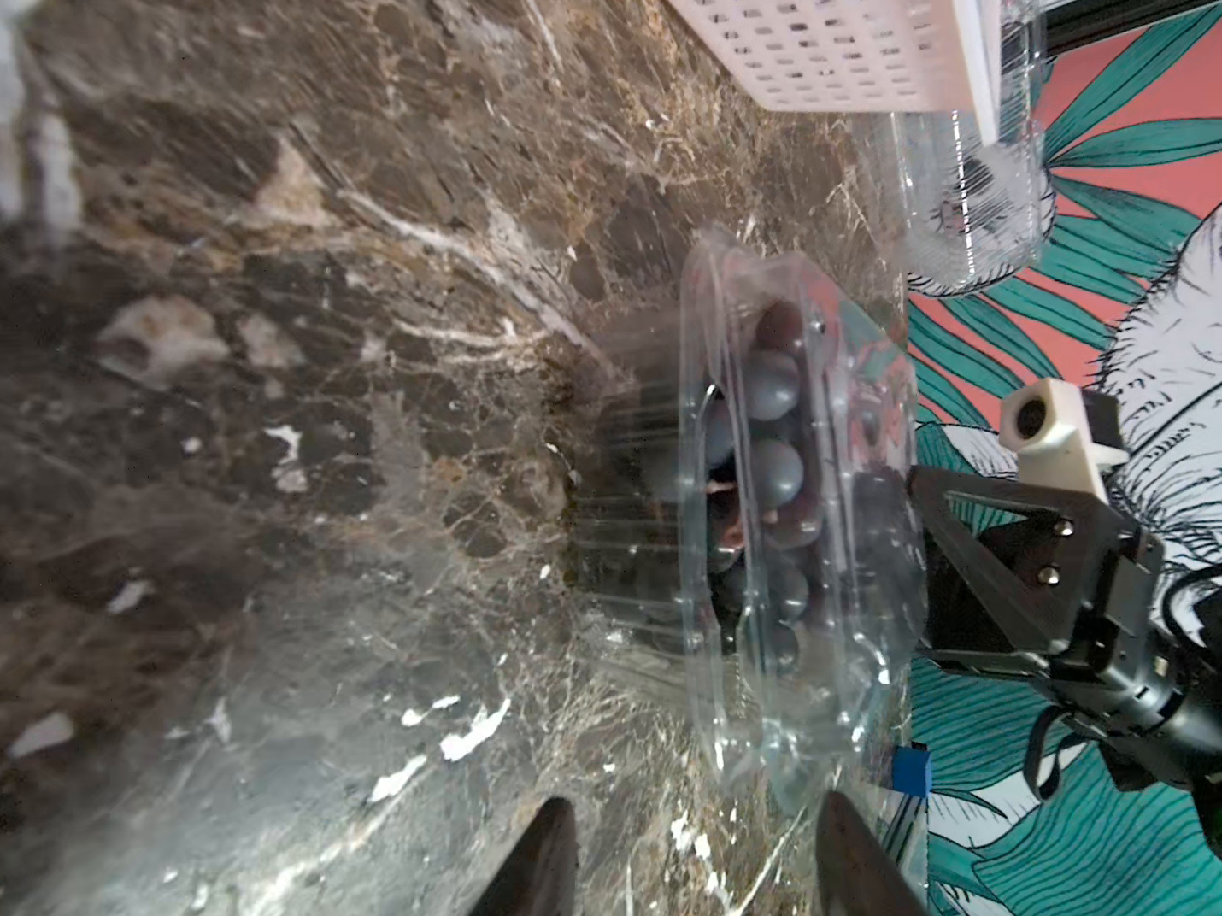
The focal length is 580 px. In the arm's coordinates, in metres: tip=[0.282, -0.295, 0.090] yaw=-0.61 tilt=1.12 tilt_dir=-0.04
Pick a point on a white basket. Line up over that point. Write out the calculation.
White basket: pixel (816, 55)
Spot straight below the gripper: (411, 739)
Offset right in the image: about 0.128 m
Offset up in the image: about 0.216 m
Image right, in the arm's axes = (cos(yaw), sin(yaw)) = (cos(-0.61), sin(-0.61)) = (0.820, -0.573)
Image up, in the arm's axes = (-sin(yaw), cos(yaw)) = (0.573, 0.820)
Move = offset right * image right + offset up * image up = 0.128 * (0.820, -0.573) + 0.216 * (0.573, 0.820) = (0.229, 0.104) m
Target = tip + move = (0.282, -0.295) + (0.229, 0.104) = (0.511, -0.191) m
Distance to move = sqrt(0.229^2 + 0.104^2) = 0.252 m
Lined up to begin with (within 0.02 m)? 0.252 >= 0.02, so no
